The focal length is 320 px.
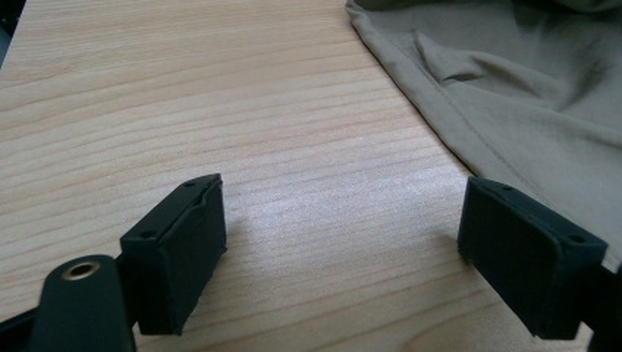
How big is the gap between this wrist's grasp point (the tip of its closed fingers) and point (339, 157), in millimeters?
13

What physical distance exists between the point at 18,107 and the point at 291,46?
11.2 cm

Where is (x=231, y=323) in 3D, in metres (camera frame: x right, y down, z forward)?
(-0.022, 0.041, 0.087)

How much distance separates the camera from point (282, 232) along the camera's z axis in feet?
0.33

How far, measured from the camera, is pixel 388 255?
0.318 ft

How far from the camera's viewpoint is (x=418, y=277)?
0.308ft

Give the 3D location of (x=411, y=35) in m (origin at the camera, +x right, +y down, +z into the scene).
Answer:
(0.047, -0.065, 0.147)

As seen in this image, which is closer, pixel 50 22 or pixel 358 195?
pixel 358 195

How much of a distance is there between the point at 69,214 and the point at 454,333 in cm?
12.2

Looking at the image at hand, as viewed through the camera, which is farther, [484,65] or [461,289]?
[484,65]

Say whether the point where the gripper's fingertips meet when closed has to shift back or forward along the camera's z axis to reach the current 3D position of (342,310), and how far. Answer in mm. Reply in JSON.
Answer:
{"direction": "back", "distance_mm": 24}

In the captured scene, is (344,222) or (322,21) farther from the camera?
(322,21)

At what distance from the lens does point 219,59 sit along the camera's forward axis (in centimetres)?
13.8

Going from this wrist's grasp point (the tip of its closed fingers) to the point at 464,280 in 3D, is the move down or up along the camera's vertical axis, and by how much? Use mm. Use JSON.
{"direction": "down", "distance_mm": 25}

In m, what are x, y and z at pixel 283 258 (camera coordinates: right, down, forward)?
(-0.008, 0.025, 0.096)

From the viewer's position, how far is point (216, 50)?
0.461 feet

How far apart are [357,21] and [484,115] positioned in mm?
72

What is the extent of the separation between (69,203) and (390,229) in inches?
4.13

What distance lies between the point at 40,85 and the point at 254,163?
0.10 m

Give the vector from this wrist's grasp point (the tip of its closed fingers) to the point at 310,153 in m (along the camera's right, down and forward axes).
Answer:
(-0.010, -0.015, 0.003)

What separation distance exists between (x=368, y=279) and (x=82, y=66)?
144 millimetres

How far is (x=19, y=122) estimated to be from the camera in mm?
119

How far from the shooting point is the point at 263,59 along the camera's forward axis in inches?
5.43

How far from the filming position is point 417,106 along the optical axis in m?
0.12

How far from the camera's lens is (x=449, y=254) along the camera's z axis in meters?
0.10
